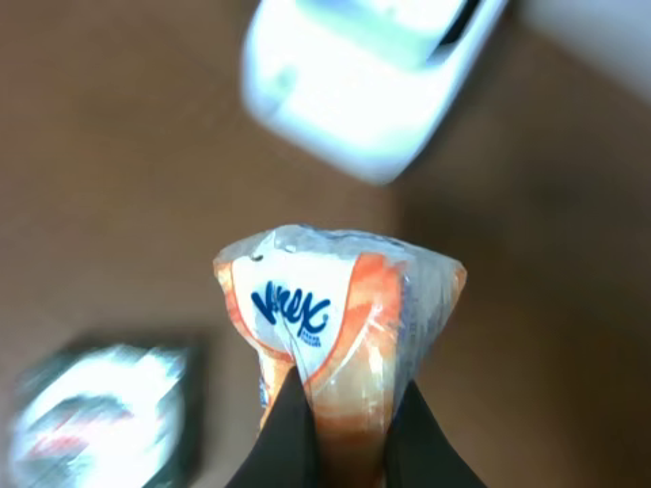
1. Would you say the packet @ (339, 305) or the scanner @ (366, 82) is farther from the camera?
The more distant is the scanner.
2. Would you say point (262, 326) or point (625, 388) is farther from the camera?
The more distant is point (625, 388).
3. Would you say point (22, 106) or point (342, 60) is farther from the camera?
The more distant is point (22, 106).
